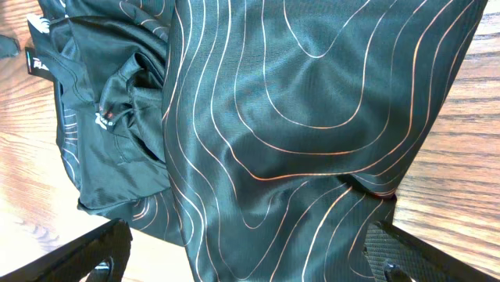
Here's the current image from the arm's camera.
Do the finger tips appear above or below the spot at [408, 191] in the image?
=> below
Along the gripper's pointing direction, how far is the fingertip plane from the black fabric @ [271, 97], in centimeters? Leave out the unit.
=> 6.5
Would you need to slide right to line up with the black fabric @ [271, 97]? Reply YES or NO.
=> YES
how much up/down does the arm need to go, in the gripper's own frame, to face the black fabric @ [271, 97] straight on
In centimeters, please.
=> up 3.4
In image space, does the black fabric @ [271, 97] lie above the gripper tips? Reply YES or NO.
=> YES
